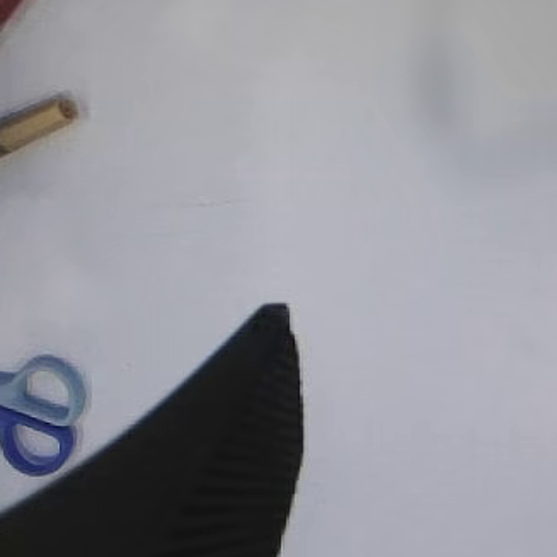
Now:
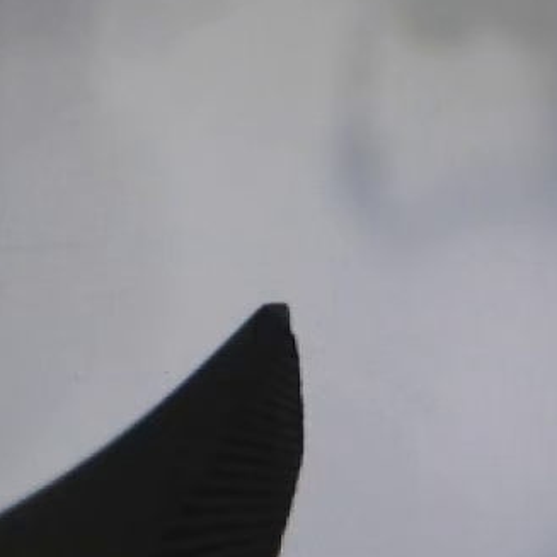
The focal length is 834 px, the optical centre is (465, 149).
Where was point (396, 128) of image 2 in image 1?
[506, 106]
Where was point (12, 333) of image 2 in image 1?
[181, 275]
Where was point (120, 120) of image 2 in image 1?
[271, 97]
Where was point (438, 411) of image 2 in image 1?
[540, 354]
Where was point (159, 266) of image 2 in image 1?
[302, 222]
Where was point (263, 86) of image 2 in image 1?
[392, 68]
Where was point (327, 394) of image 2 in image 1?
[444, 336]
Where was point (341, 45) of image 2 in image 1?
[460, 33]
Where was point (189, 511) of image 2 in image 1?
on the gripper
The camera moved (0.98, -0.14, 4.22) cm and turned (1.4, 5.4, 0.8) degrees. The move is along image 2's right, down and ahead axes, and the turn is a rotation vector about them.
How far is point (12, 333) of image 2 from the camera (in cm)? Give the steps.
Match in image 1: (181, 275)
Lens distortion: too large to triangulate
Estimated depth ≈ 31.5 cm
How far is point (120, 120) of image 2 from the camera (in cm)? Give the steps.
Match in image 1: (271, 97)
Lens distortion: small
Without the rotation = (271, 97) rotated by (-1.4, -5.4, -0.8) degrees = (186, 120)
Disparity in x = 186 - 120 = 66 px
Pixels from centre = 186 - 465 = -279 px
Depth = (focal length · move right - pixels from centre · move ahead) / disparity = (834 · 0.98 - (-279) · 4.22) / 66 = (817.32 - (-1177.38)) / 66 = 1994.7 / 66 = 30.2 cm
